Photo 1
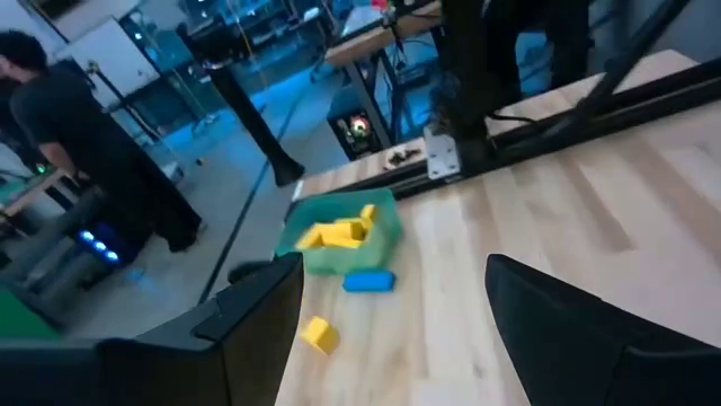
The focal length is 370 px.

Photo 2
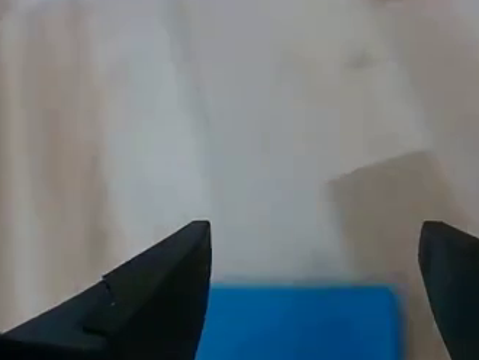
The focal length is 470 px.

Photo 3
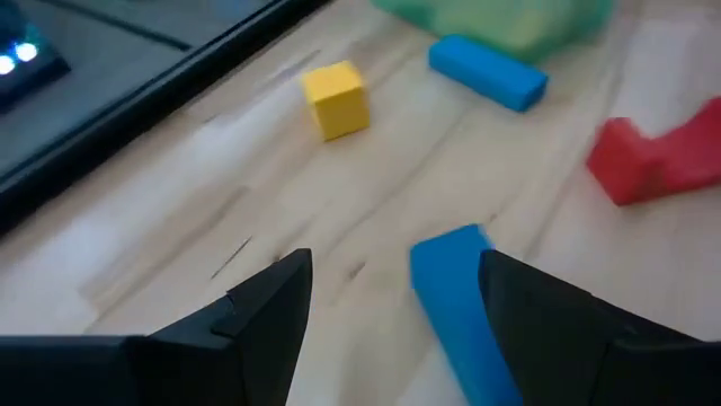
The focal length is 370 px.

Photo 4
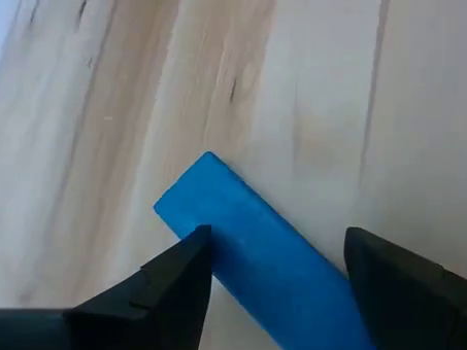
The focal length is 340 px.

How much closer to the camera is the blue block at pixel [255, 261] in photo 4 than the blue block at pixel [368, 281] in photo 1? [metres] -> 0.410
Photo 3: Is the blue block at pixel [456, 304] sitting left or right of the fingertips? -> right
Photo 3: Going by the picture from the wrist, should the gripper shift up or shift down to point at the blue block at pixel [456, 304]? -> down
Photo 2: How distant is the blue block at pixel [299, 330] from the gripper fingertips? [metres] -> 0.061
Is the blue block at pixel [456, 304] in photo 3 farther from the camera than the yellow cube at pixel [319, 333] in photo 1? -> no
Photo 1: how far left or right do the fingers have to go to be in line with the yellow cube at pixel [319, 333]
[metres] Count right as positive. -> -0.067
